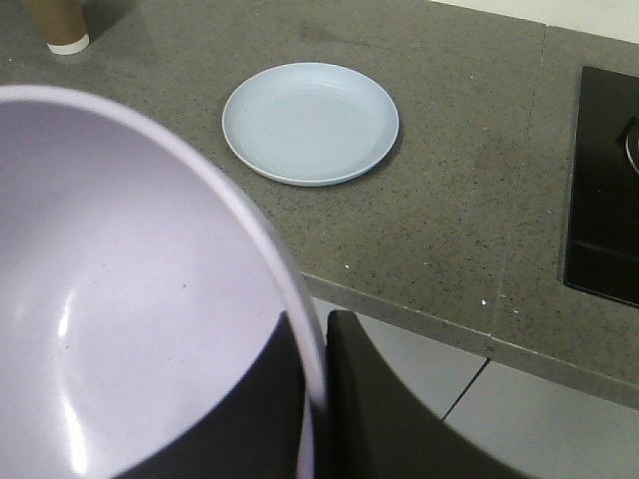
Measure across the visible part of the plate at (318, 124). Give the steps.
Real span ~ 22.0 cm
Endpoints: (222, 124), (398, 124)
Span in pixels = 398 - 222 = 176 px
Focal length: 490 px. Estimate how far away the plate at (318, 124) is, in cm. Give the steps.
Depth = focal length * real span / span in pixels = 490 * 22.0 / 176 = 61.2 cm
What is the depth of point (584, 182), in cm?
58.8
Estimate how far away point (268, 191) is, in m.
0.591
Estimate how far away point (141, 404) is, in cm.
15.6
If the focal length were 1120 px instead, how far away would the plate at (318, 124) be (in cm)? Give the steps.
Depth = focal length * real span / span in pixels = 1120 * 22.0 / 176 = 140.0 cm
